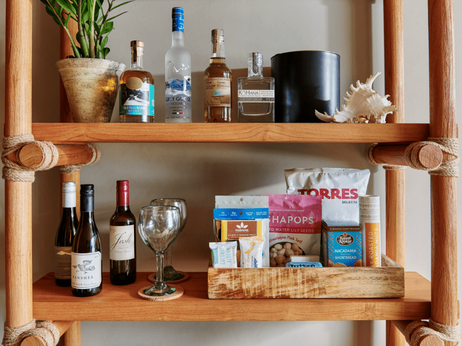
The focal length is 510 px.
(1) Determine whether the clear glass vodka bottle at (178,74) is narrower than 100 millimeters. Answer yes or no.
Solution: Yes.
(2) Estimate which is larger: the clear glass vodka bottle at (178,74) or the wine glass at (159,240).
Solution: The clear glass vodka bottle.
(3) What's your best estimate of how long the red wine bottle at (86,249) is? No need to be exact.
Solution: 244 millimeters.
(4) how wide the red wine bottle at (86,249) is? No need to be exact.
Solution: 61 millimeters.
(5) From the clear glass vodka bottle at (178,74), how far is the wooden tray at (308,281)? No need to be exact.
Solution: 557 millimeters.
